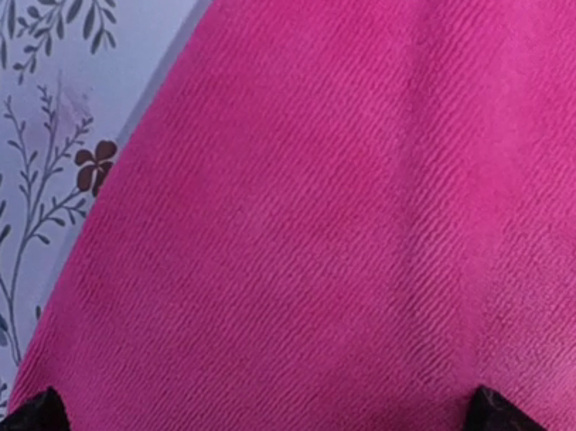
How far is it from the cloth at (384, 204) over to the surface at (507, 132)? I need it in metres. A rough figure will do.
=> Approximately 0.03m.
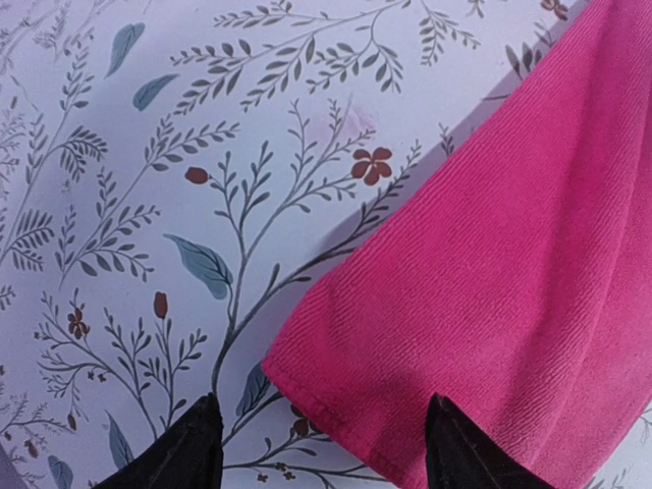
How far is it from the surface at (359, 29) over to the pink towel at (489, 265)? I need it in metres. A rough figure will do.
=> Approximately 0.10m.
